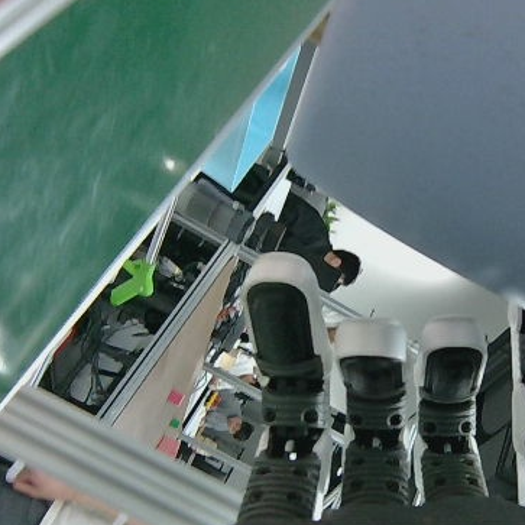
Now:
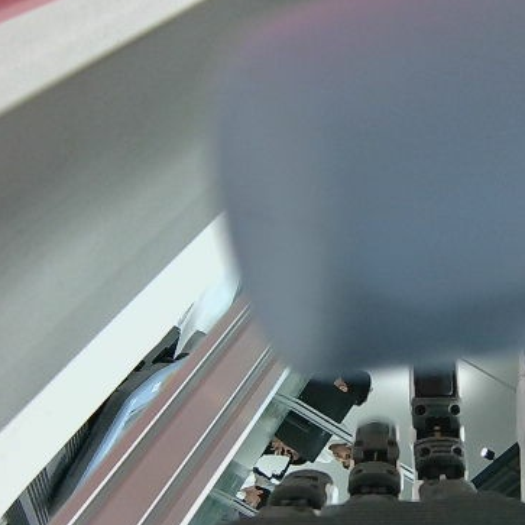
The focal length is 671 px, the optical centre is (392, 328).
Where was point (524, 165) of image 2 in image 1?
out of view
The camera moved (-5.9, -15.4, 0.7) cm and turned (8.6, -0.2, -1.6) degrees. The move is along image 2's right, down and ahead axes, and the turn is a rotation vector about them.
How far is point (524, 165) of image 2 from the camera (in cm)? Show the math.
Match in image 1: out of view, so can't triangulate
Estimated depth ≈ 12.3 cm
